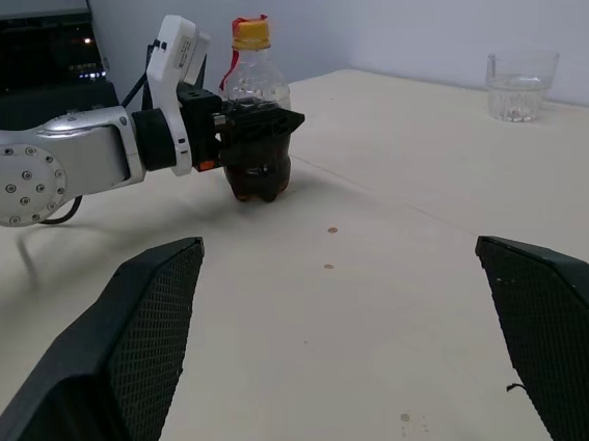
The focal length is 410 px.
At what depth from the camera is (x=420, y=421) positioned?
18.7cm

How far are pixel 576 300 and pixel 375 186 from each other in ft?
1.14

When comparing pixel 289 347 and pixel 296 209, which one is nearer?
pixel 289 347

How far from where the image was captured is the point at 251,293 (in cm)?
27.7

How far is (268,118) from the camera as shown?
1.106 feet

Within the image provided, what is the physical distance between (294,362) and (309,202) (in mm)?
189

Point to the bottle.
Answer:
(260, 175)

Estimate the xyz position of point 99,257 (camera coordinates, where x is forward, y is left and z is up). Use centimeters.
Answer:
(32.8, 15.6, -3.0)

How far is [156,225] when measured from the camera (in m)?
0.37

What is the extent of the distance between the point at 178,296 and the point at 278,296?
0.19 metres

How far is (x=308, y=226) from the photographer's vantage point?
1.147 feet

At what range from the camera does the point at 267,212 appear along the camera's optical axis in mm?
377

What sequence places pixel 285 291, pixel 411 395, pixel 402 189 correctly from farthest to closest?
pixel 402 189
pixel 285 291
pixel 411 395

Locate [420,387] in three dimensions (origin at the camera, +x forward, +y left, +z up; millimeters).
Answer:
(203, -62, -83)

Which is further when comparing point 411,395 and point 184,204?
point 184,204

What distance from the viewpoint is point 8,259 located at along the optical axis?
0.34 m

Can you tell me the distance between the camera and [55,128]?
0.28 meters

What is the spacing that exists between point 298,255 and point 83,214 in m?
0.23
